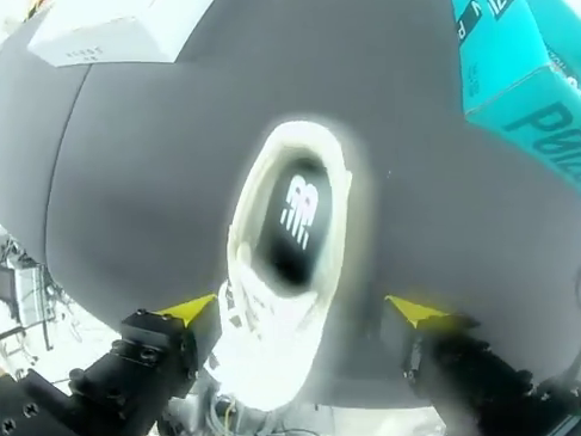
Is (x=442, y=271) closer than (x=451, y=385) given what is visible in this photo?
No

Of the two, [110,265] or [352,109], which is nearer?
[352,109]

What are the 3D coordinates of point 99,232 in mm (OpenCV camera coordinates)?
(-264, 22, 274)

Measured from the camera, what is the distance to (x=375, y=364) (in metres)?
0.258

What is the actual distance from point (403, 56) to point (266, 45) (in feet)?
0.571

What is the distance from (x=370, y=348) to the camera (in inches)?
10.14

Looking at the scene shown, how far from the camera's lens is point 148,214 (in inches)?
10.57

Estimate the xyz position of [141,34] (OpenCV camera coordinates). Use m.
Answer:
(-0.181, -0.213, 0.199)

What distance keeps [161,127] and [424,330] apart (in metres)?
0.318

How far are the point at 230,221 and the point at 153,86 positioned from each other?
8.40 inches

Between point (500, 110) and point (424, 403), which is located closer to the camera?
point (500, 110)

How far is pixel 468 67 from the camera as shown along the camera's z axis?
223mm

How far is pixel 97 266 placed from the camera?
0.276 meters

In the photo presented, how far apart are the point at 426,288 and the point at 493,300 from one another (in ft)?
0.402

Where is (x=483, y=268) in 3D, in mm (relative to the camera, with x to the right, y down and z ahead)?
(244, 67, 247)

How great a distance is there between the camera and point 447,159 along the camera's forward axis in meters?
0.248

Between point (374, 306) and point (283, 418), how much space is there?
871mm

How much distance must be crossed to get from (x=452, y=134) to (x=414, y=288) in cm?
19.0

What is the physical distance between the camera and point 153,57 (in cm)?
25.5

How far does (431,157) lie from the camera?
0.817 feet

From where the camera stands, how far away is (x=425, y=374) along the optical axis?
6.6 centimetres

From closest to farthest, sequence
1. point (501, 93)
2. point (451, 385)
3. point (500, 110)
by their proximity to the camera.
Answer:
point (451, 385) → point (501, 93) → point (500, 110)

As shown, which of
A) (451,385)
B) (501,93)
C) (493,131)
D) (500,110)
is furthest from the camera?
(493,131)
